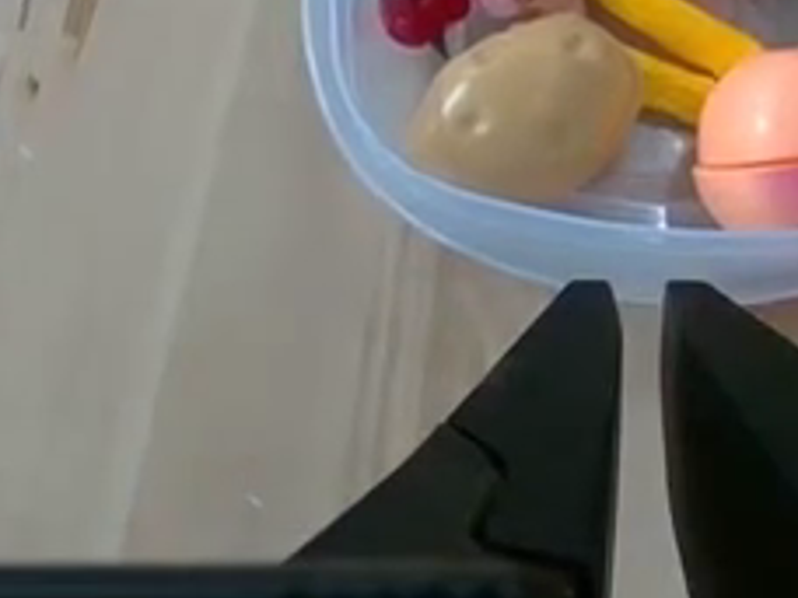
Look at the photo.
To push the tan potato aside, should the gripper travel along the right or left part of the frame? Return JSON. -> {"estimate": "right"}
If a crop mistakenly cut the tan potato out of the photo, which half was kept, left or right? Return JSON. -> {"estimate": "left"}
